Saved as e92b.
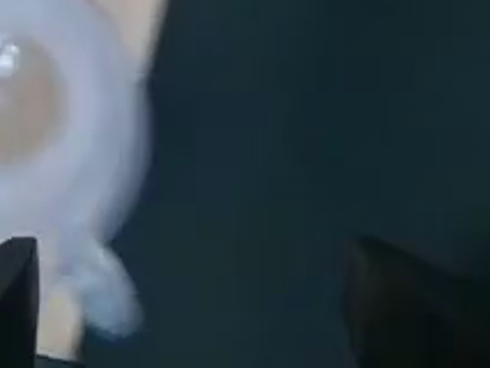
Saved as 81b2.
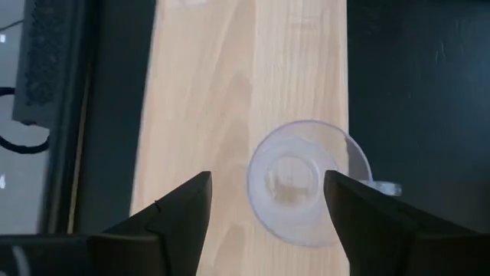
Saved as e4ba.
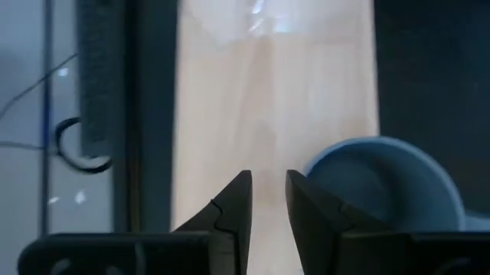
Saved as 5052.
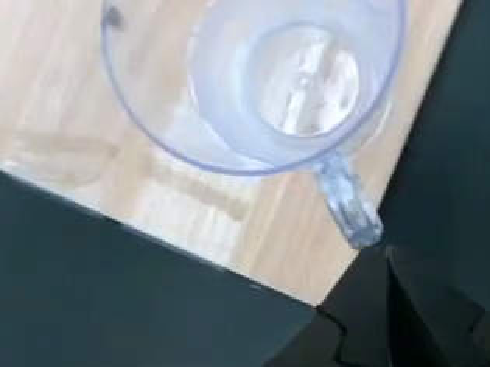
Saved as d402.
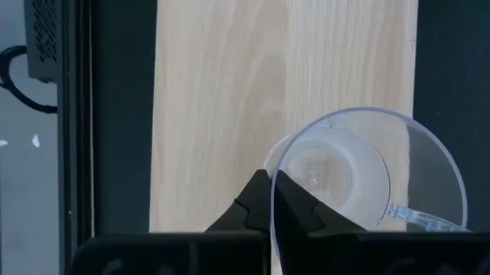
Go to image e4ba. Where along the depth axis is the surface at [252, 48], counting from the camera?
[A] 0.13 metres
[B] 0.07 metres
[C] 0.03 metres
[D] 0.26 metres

D

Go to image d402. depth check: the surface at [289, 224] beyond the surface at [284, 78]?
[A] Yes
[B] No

B

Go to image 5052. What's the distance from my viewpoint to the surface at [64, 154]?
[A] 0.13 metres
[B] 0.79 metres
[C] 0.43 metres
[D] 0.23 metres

D

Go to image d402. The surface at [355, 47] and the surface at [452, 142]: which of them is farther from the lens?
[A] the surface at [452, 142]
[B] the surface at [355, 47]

A

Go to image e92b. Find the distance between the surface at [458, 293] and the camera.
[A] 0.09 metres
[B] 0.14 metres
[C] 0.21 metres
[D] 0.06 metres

A

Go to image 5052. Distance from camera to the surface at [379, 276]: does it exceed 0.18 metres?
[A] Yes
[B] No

B

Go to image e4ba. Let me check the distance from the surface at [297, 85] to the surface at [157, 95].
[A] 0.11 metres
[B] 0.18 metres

B

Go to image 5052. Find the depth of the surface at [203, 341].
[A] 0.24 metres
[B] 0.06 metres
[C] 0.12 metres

A

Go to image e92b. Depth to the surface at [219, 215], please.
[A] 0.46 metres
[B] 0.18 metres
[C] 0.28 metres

C

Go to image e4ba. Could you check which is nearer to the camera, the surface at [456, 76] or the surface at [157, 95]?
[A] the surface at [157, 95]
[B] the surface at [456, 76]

B

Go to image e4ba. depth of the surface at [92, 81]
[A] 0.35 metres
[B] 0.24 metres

A

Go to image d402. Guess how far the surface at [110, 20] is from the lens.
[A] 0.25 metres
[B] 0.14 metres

A

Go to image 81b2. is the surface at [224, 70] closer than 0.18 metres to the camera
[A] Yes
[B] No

B

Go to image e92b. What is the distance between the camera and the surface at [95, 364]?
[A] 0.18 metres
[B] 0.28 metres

B

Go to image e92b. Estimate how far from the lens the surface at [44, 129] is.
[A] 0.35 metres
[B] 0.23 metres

B

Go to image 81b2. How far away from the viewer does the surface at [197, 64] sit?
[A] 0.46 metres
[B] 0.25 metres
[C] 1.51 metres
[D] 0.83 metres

B

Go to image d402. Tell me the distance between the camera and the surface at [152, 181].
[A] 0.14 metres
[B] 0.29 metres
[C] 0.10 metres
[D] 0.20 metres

D

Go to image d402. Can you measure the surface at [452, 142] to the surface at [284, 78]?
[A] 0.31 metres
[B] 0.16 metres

B

